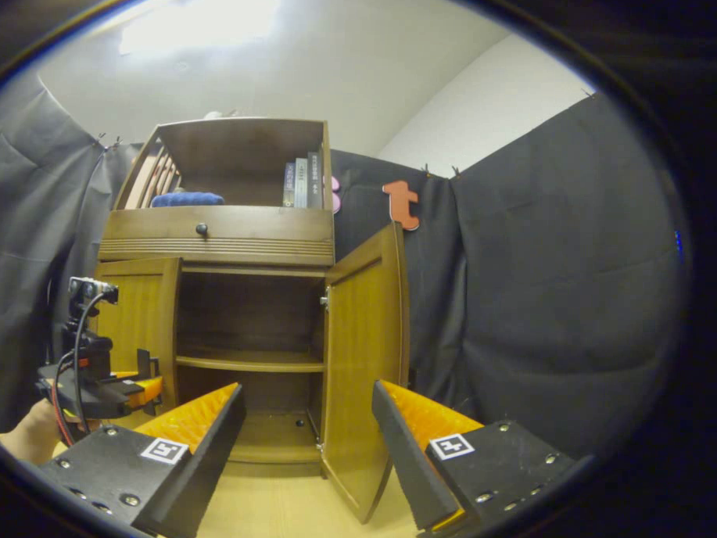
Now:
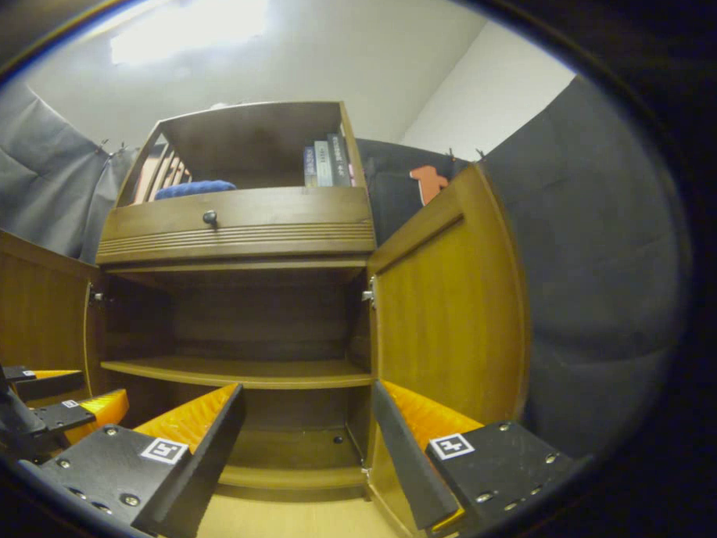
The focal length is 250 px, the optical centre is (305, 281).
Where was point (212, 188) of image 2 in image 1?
[203, 200]
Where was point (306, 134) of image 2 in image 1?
[290, 150]
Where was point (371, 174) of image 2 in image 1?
[346, 187]
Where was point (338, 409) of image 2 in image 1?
[301, 395]
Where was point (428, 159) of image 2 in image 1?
[402, 174]
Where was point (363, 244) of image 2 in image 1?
[324, 259]
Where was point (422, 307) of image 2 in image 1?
[357, 314]
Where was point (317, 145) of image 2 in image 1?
[298, 162]
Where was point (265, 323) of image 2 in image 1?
[239, 317]
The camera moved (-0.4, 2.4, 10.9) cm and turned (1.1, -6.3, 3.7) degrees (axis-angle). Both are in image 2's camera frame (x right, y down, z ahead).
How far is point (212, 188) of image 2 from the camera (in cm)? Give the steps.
Same point in image 1: (203, 200)
Lens distortion: too large to triangulate
Depth ≈ 47.7 cm
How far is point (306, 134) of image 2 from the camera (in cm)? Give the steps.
Same point in image 1: (290, 150)
Lens distortion: too large to triangulate
Depth ≈ 71.8 cm
